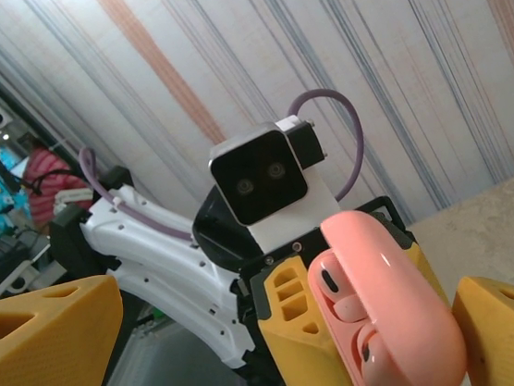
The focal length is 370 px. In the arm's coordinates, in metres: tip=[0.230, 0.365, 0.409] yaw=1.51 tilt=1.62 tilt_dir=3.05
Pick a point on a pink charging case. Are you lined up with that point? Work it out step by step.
Pink charging case: pixel (418, 329)
Where the gripper would land if lowered vertically: (339, 359)
Gap right in the picture ≈ 0.027 m
Gap up in the picture ≈ -0.013 m, after correcting for the viewing angle (in raw pixels, the point is above the landing spot)
Picture right, in the arm's axes = (cos(yaw), sin(yaw)) = (cos(1.51), sin(1.51)) = (0.061, 0.998)
Picture up, in the arm's axes = (-sin(yaw), cos(yaw)) = (-0.998, 0.061)
Move = gap right × picture right + gap up × picture up = 0.027 × (0.061, 0.998) + (-0.013) × (-0.998, 0.061) = (0.015, 0.026) m
Target = tip + move = (0.230, 0.365) + (0.015, 0.026) = (0.245, 0.391) m
Length of the move = √(0.015² + 0.026²) = 0.030 m
Lined up (within 0.02 m)? 0.030 ≥ 0.02, so no
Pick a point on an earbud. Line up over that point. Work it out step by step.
Earbud: pixel (336, 286)
Where the gripper would land if lowered vertically: (339, 359)
Gap right in the picture ≈ 0.007 m
Gap up in the picture ≈ 0.016 m
Picture right, in the arm's axes = (cos(yaw), sin(yaw)) = (cos(1.51), sin(1.51)) = (0.061, 0.998)
Picture up, in the arm's axes = (-sin(yaw), cos(yaw)) = (-0.998, 0.061)
Move = gap right × picture right + gap up × picture up = 0.007 × (0.061, 0.998) + 0.016 × (-0.998, 0.061) = (-0.016, 0.008) m
Target = tip + move = (0.230, 0.365) + (-0.016, 0.008) = (0.214, 0.373) m
Length of the move = √((-0.016)² + 0.008²) = 0.018 m
Already lined up (within 0.02 m)? 0.018 < 0.02, so yes
